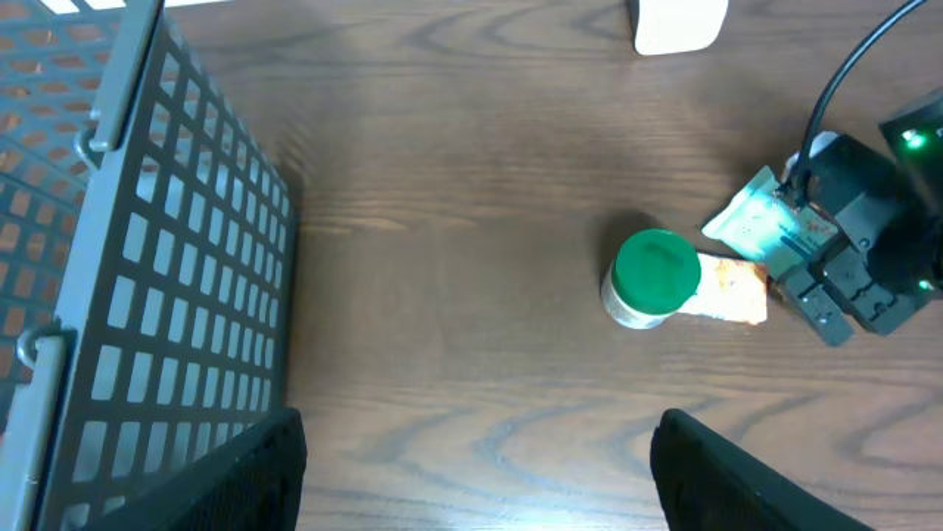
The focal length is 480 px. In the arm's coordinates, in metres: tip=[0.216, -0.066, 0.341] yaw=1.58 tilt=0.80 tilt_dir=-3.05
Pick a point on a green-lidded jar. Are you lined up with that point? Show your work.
Green-lidded jar: at (653, 278)
Spot straight below the gripper: (505, 437)
Gap right in the image ≈ 0.116 m
Gap up in the image ≈ 0.117 m
Image right, in the arm's axes = (cos(yaw), sin(yaw)) = (cos(1.58), sin(1.58)) = (-0.009, 1.000)
Image up, in the arm's axes = (-sin(yaw), cos(yaw)) = (-1.000, -0.009)
Move = gap right · image right + gap up · image up = 0.116 · (-0.009, 1.000) + 0.117 · (-1.000, -0.009) = (-0.118, 0.115) m
Target = tip + move = (0.216, -0.066) + (-0.118, 0.115) = (0.098, 0.049) m
Length of the move = √((-0.118)² + 0.115²) = 0.165 m
Lined up (within 0.02 m)? 0.165 ≥ 0.02, so no
